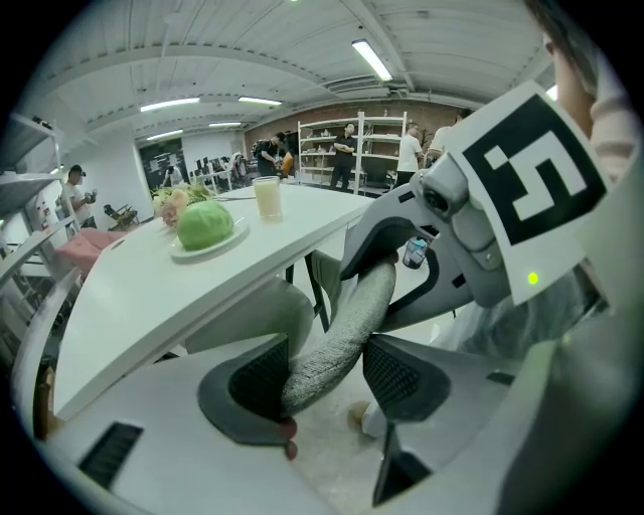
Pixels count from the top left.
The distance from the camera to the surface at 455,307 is 8.2 centimetres.
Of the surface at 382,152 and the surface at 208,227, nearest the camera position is the surface at 208,227.
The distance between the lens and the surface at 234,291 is 17.3 centimetres.
